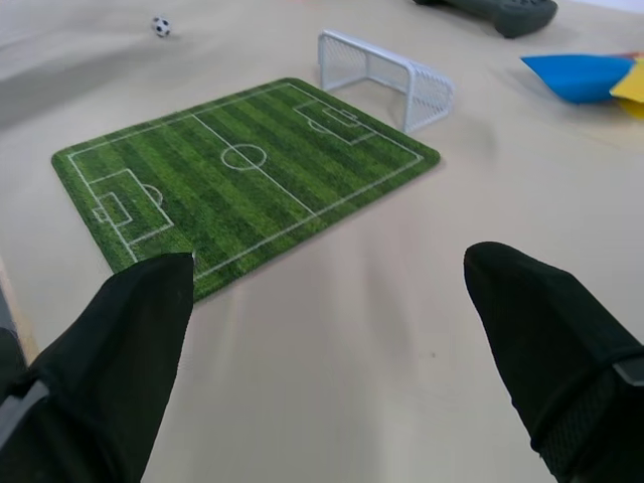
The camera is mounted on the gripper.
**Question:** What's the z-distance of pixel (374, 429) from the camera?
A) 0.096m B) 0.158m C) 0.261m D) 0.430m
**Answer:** B) 0.158m

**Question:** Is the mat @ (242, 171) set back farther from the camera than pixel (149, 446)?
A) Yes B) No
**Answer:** A) Yes

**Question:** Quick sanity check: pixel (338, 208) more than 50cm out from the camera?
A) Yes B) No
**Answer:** B) No

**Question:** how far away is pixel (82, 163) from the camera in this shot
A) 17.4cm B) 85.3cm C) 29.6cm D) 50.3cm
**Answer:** C) 29.6cm

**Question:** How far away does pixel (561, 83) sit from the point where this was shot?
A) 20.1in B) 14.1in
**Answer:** B) 14.1in

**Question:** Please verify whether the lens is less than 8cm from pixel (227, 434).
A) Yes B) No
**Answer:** B) No

